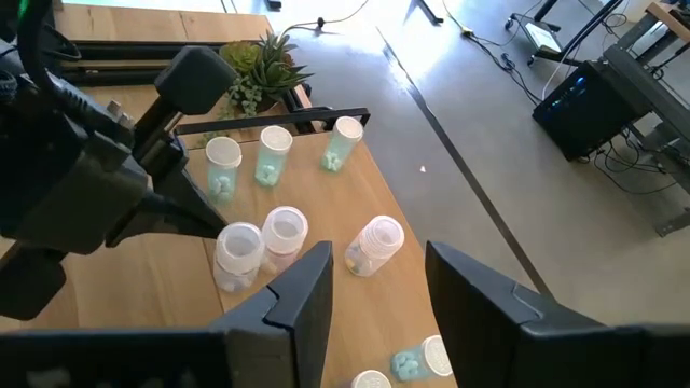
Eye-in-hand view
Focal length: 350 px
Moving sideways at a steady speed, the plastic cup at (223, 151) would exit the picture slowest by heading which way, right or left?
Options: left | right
right
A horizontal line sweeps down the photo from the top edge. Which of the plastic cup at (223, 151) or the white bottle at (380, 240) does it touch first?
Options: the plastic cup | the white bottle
the plastic cup
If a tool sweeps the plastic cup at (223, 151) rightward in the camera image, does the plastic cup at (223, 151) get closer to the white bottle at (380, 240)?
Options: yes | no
yes
